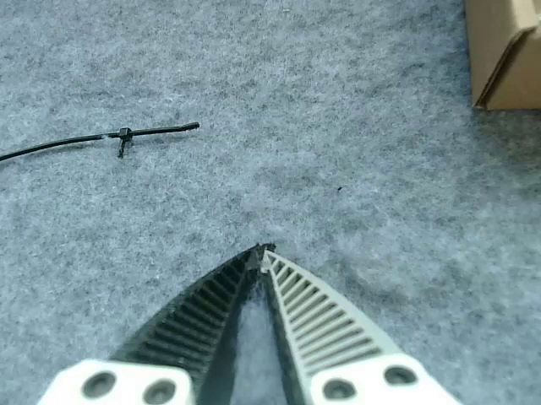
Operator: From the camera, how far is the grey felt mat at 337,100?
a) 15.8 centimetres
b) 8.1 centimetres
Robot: a
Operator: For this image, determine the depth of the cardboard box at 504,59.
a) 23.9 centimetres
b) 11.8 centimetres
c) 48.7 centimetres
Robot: b
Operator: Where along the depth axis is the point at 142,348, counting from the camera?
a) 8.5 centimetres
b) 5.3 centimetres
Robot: a
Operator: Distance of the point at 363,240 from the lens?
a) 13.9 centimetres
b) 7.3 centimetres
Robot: a
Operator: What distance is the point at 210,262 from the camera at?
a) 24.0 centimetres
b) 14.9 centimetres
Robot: b
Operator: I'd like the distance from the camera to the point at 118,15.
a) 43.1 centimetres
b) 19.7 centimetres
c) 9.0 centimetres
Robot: b
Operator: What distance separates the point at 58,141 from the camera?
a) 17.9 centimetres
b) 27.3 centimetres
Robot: a
